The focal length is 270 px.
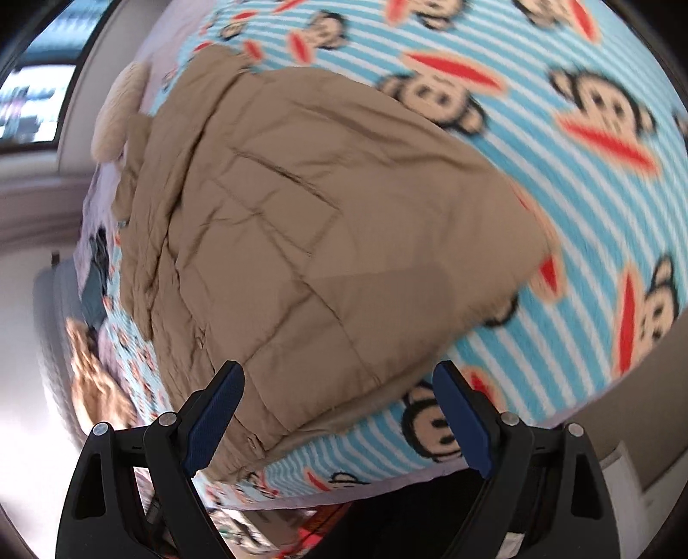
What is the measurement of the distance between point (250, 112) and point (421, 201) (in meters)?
0.173

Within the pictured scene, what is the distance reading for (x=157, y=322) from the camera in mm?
371

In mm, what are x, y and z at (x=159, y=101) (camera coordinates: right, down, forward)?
(-367, -398, 340)

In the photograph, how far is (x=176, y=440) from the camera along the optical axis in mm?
59

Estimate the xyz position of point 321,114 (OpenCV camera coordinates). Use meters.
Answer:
(-0.010, -0.123, 0.150)

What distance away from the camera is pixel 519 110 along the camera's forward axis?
10.1cm

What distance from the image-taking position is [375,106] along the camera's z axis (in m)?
0.133

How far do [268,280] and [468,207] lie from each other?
0.138 m

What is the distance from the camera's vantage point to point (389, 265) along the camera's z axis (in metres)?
0.136

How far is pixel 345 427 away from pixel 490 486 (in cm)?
14.3

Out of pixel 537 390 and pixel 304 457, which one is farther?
pixel 304 457

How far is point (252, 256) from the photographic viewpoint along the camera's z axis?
191 mm

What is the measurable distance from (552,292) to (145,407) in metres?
0.978

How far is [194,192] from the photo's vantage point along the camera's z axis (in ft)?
0.811

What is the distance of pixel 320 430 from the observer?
0.176 m

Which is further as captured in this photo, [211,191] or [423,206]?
[211,191]

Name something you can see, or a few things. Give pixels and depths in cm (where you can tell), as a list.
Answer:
- cream pillow (116, 111)
- jacket (301, 240): 16.6 cm
- blanket (559, 172)
